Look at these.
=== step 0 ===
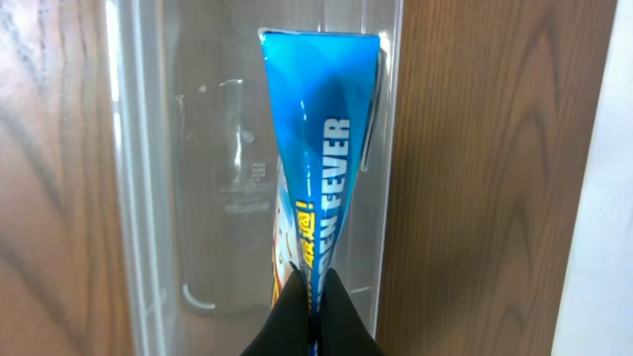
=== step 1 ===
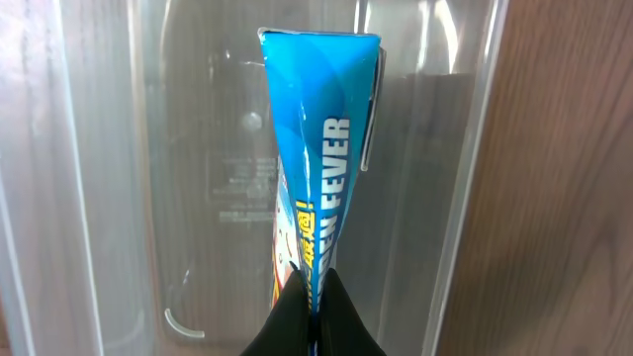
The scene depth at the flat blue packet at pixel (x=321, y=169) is 7 cm.
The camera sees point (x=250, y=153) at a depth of 19 cm.
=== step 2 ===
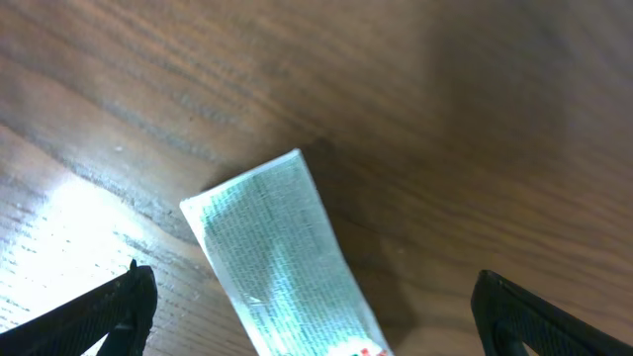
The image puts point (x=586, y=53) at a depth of 16 cm.
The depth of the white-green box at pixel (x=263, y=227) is 12 cm.
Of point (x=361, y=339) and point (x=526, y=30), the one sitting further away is point (x=526, y=30).
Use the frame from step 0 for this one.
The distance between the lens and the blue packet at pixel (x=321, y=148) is 7 cm.
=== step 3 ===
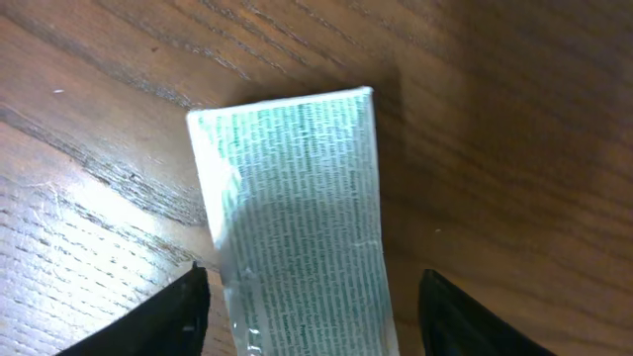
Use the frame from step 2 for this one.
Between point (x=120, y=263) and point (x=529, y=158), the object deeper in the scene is point (x=529, y=158).
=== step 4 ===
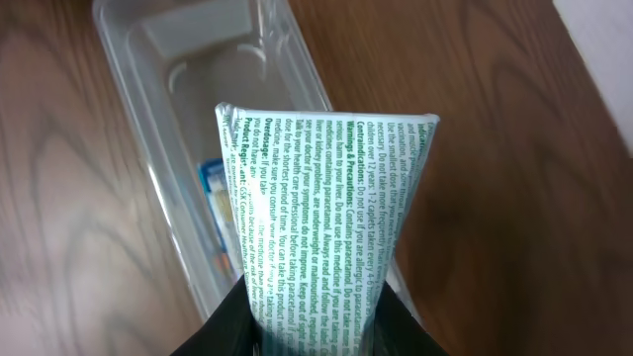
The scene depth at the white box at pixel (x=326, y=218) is 7 cm.
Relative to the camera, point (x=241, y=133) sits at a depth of 7 cm.
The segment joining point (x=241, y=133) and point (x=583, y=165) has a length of 43 cm.
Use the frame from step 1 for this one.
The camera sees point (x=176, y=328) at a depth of 20 cm.
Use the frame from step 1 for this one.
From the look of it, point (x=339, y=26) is 18 cm from the camera.
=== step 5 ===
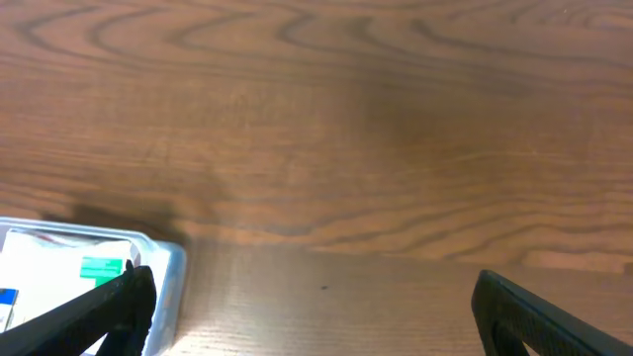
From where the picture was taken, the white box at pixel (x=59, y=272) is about 30 cm away.
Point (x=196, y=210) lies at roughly 35 cm from the camera.
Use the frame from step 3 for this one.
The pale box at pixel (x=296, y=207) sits 9 cm from the camera.
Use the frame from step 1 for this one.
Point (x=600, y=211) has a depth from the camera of 26 cm.
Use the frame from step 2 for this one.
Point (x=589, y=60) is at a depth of 17 cm.
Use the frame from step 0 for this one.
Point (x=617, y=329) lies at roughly 35 cm from the camera.
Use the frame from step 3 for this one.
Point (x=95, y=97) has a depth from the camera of 10 cm.
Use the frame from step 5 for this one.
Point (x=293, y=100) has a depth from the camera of 37 cm.
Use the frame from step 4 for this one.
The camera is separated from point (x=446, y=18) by 36 cm.
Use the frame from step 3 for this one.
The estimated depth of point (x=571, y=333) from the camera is 13 cm.
